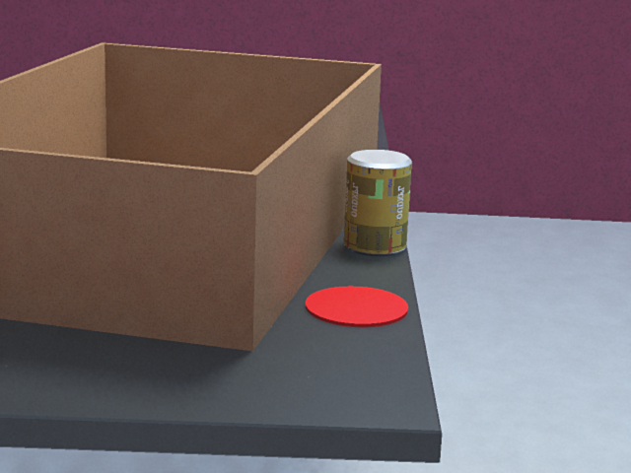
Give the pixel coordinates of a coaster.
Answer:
(356, 306)

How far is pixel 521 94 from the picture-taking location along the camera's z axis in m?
4.110

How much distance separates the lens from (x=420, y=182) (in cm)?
422.0

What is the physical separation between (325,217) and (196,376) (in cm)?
36.6

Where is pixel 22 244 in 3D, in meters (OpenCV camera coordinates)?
(-0.279, 0.008, 1.172)

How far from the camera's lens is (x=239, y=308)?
3.735ft

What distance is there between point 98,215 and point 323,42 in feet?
9.904

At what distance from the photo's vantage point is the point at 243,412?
1.026 m

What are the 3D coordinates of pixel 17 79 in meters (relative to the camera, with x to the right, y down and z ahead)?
(-0.358, -0.189, 1.481)

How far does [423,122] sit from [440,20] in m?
0.347

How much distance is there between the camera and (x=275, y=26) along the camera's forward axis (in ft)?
13.385

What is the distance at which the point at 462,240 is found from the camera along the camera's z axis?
3.966 meters

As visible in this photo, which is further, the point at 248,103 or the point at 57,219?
the point at 248,103

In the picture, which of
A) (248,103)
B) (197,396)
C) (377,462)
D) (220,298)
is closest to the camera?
(197,396)

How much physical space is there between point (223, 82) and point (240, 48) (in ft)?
8.015

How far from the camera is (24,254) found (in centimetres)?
117.5

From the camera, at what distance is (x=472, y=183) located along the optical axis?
4.212m

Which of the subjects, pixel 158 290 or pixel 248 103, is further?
pixel 248 103
